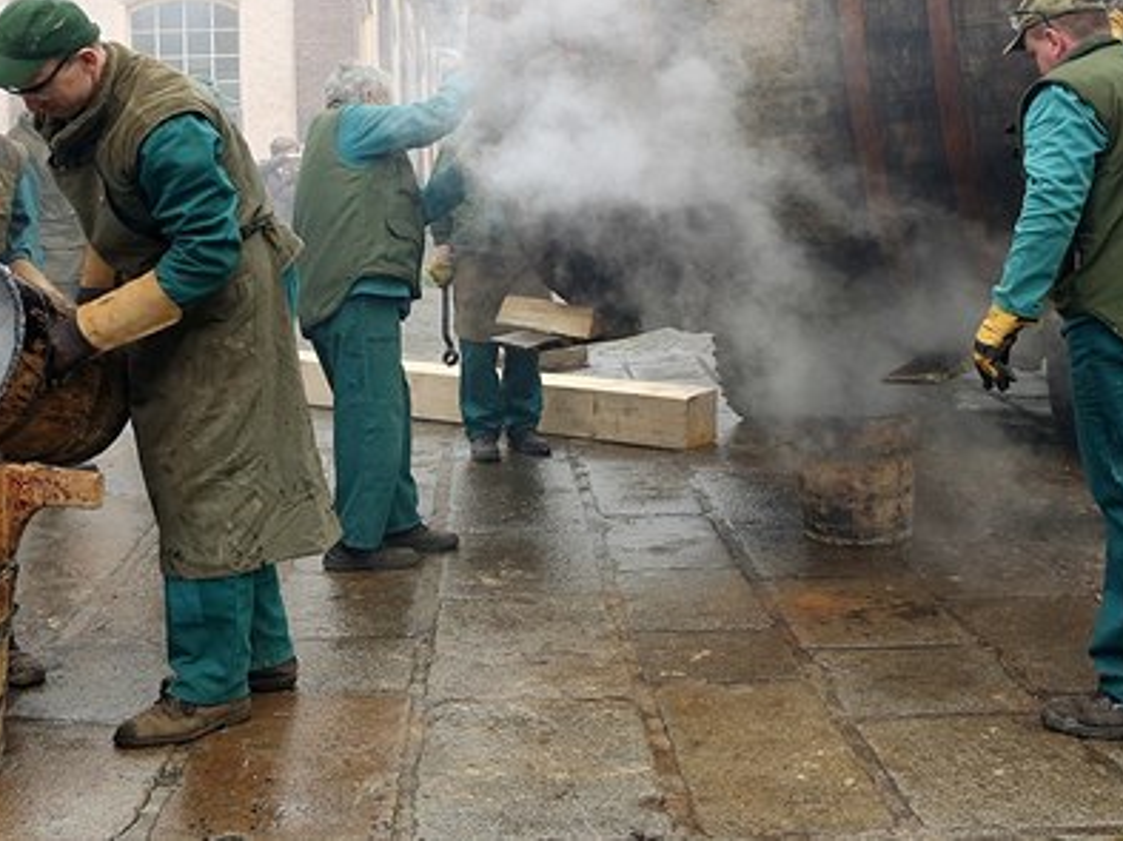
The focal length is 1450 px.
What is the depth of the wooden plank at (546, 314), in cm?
531.2
